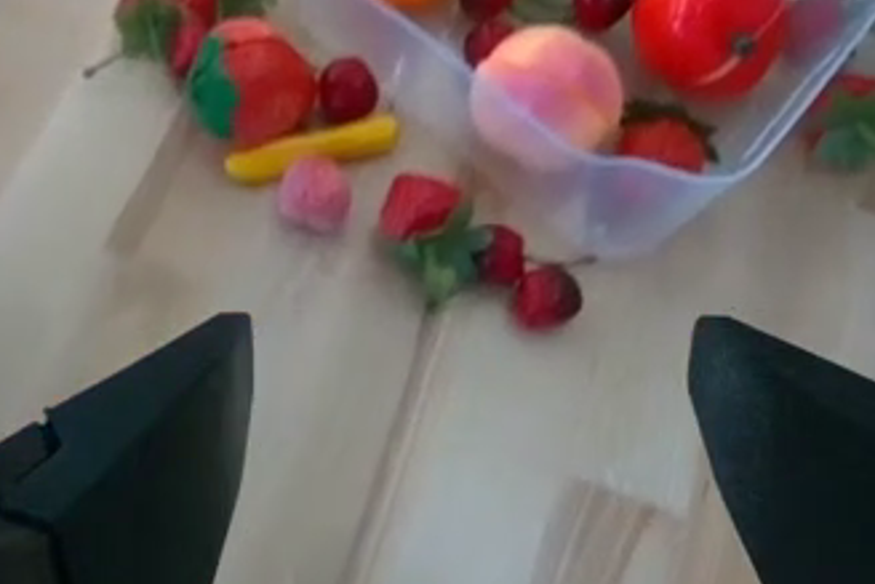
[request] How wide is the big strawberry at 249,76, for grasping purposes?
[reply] 4.4 cm
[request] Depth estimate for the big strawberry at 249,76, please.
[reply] 30.1 cm
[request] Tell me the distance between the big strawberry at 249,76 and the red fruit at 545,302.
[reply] 12.9 cm
